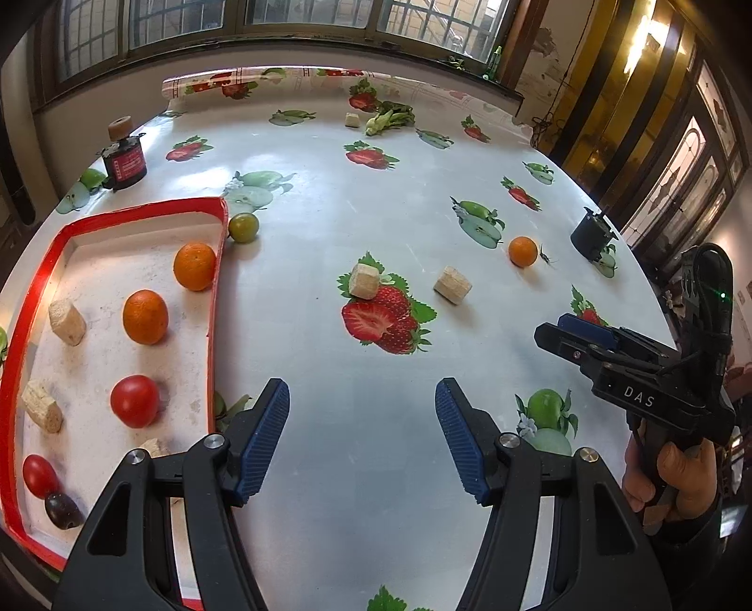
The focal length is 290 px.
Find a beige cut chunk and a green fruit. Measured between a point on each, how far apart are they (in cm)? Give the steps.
Beige cut chunk: at (452, 285), depth: about 22.4 cm
Green fruit: at (244, 225), depth: about 22.3 cm
Gap in the image plane: about 17.9 cm
Depth gap = 22.4 - 22.3 = 0.1 cm
Distance = sqrt(gap in the image plane^2 + depth gap^2) = sqrt(17.9^2 + 0.1^2) = 17.9 cm
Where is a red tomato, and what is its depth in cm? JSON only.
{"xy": [134, 397], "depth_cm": 12.1}
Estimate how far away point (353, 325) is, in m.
0.209
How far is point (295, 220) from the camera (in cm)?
26.1
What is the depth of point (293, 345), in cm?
19.1
